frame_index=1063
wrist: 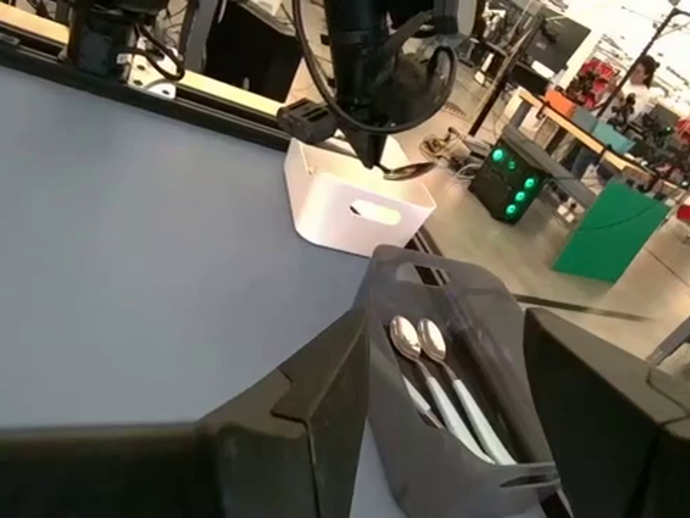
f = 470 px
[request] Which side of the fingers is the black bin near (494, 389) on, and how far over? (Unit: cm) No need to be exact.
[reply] Right 8 centimetres
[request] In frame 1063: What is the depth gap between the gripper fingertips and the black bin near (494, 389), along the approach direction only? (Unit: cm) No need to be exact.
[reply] About 26 centimetres
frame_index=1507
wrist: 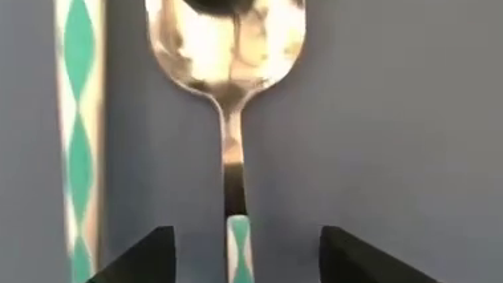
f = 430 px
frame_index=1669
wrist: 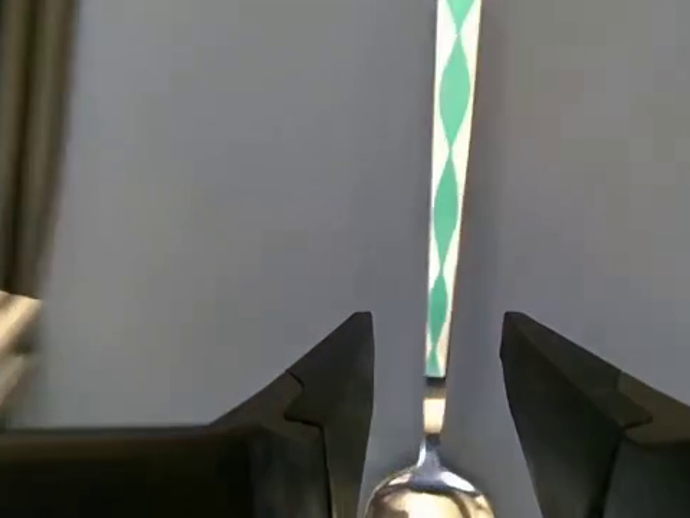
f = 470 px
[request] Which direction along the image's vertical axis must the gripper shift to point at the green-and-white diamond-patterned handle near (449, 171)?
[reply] Up
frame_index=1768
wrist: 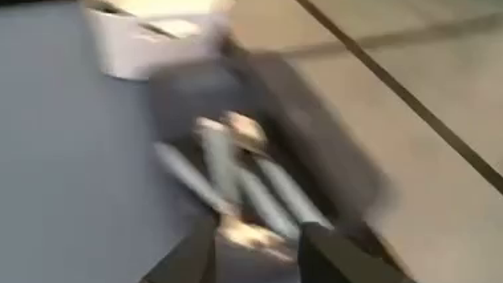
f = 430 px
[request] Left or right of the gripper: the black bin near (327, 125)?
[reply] Right
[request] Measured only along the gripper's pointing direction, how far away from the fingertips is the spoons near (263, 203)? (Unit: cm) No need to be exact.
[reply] About 24 centimetres
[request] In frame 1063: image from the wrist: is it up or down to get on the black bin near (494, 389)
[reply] Down
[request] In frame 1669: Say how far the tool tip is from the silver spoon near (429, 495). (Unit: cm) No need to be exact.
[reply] About 6 centimetres
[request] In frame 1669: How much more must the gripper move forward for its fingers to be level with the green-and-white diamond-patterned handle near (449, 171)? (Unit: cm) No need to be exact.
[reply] About 4 centimetres
